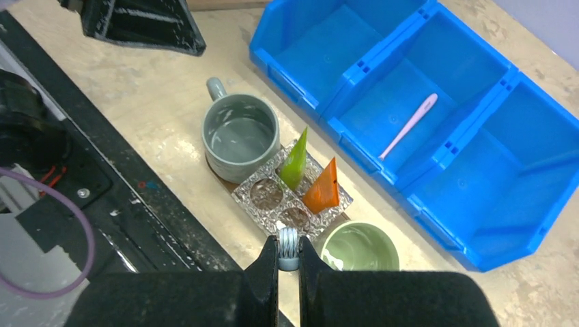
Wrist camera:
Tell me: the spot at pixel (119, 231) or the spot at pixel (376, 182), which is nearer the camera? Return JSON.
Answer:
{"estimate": "spot at pixel (119, 231)"}
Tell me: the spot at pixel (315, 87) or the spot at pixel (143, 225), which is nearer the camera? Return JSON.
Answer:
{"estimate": "spot at pixel (143, 225)"}
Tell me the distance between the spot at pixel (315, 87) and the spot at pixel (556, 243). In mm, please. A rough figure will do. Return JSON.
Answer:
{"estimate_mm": 463}
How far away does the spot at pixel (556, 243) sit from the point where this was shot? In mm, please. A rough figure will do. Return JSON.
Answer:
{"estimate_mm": 471}
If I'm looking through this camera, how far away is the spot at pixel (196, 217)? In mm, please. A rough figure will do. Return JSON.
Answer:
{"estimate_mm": 423}
